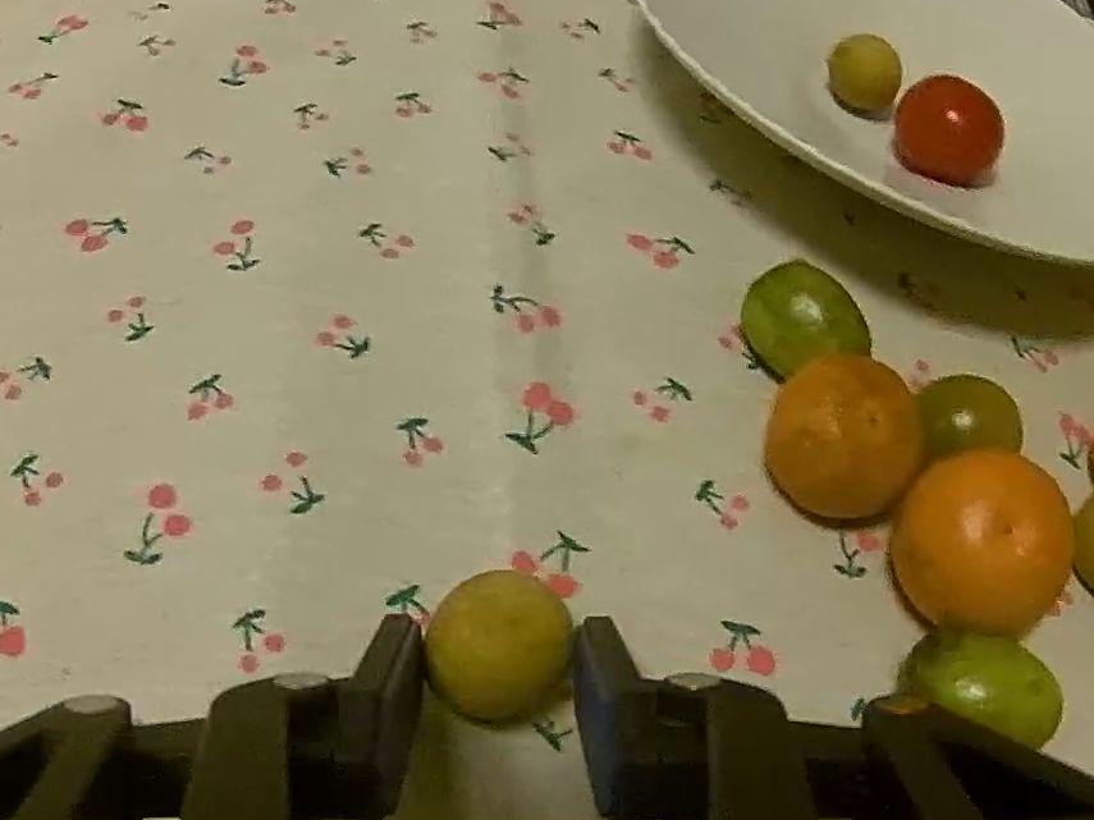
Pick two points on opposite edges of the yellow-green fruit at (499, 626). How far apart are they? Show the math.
True size ≈ 2.5 cm
Edges: (499, 569), (499, 725)
Size in pixels = 725 − 569 = 156 px
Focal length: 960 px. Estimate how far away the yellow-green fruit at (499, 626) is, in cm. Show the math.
Depth = focal length × true size / size in pixels = 960 × 2.5 / 156 = 15.4 cm
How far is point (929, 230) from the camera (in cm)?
27.7
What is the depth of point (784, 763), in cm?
8.5
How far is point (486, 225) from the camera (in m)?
0.246
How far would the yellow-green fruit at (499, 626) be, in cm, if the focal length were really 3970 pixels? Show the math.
Depth = focal length × true size / size in pixels = 3970 × 2.5 / 156 = 63.6 cm
